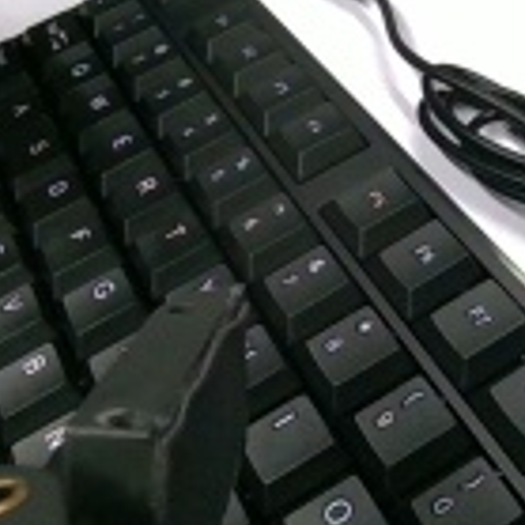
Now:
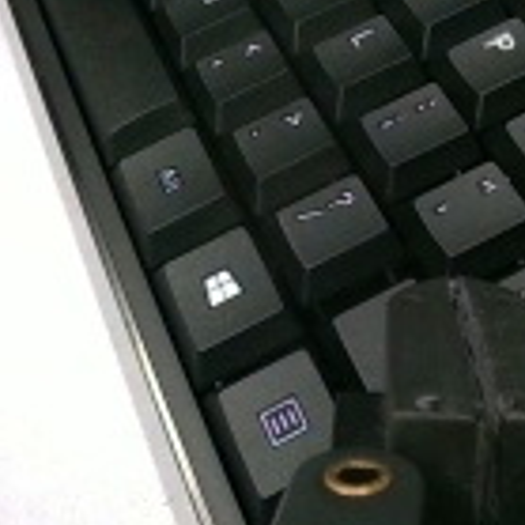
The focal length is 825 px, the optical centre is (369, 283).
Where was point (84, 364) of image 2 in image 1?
out of view
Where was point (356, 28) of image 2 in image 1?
out of view
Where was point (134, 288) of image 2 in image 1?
out of view
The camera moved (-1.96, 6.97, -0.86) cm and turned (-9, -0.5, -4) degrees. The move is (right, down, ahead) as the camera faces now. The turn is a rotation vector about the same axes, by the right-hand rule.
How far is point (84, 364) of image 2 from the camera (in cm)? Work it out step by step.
In image 1: out of view, so can't triangulate
Depth by eye ~ 14.2 cm
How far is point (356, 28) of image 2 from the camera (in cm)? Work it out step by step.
In image 1: out of view, so can't triangulate
Depth by eye ~ 14.5 cm
